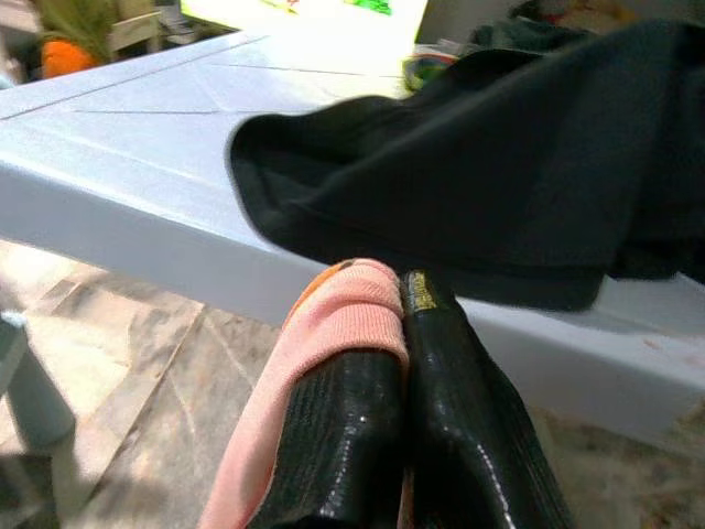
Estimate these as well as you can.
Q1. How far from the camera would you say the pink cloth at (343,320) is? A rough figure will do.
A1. About 71 millimetres.

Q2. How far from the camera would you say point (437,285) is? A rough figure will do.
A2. About 85 millimetres.

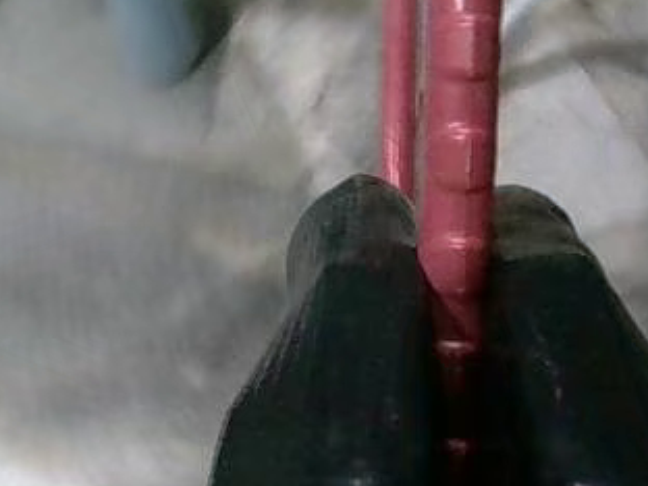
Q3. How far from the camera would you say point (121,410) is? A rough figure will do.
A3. About 765 millimetres.

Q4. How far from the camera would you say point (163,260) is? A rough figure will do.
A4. About 816 millimetres.

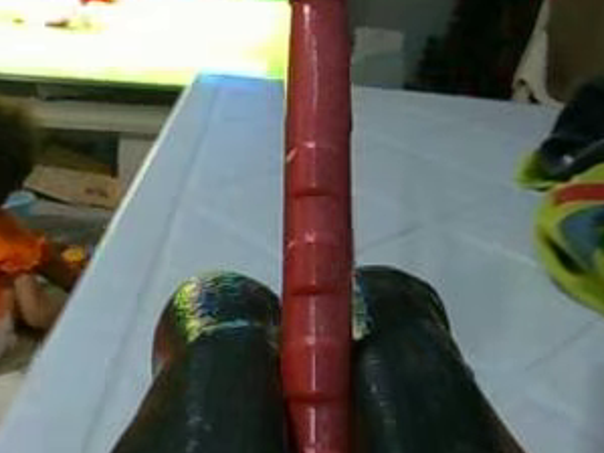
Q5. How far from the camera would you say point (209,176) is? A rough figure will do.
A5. About 485 millimetres.

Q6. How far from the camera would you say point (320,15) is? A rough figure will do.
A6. About 92 millimetres.

